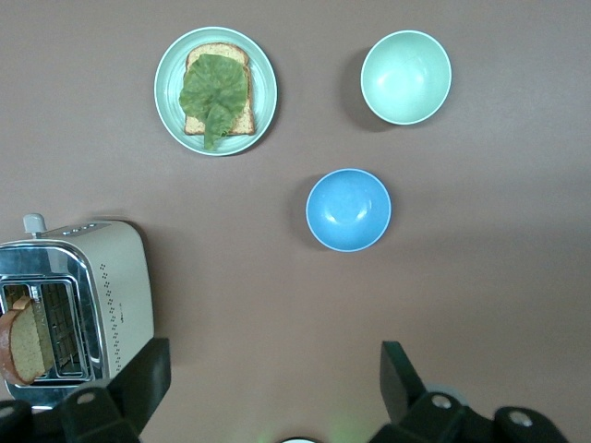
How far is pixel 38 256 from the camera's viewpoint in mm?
472

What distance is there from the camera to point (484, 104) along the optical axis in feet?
1.933

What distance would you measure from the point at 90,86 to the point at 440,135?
595 millimetres

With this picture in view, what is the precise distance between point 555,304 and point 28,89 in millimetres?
1002

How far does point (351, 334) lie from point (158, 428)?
1.439ft

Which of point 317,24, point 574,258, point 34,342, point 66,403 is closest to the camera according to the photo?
point 66,403

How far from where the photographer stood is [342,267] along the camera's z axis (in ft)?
2.124

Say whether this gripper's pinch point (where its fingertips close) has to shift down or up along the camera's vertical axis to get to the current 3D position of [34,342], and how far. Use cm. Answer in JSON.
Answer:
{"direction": "down", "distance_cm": 10.1}

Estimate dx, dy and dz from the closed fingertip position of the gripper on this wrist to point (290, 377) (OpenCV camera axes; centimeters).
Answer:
(-0.5, 23.1, 52.5)

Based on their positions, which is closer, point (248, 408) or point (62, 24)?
point (62, 24)

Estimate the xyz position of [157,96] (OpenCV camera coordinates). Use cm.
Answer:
(-22.9, -21.0, 57.8)

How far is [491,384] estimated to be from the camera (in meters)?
0.679

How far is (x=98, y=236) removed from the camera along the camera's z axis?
1.747 ft

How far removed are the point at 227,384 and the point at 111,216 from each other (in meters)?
0.387

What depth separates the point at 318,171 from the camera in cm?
61.8

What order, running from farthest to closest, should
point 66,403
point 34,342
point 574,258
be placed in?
1. point 574,258
2. point 34,342
3. point 66,403

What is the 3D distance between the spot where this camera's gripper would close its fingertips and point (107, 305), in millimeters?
434

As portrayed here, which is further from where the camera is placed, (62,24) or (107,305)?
(62,24)

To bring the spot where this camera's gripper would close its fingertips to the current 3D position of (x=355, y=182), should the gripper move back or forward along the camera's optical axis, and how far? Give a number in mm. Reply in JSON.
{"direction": "forward", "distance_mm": 427}

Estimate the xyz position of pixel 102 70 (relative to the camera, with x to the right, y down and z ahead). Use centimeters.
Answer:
(-32.9, -26.0, 59.5)

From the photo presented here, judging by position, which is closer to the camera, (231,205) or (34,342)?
(34,342)

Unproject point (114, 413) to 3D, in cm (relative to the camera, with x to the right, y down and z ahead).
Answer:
(-4.9, 5.1, 9.5)

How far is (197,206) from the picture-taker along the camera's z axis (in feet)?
2.079

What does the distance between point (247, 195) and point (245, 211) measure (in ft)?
0.098

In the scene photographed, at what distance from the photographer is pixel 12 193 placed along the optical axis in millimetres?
637

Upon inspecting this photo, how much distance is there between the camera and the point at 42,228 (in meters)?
0.513

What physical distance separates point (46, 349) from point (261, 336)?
338mm
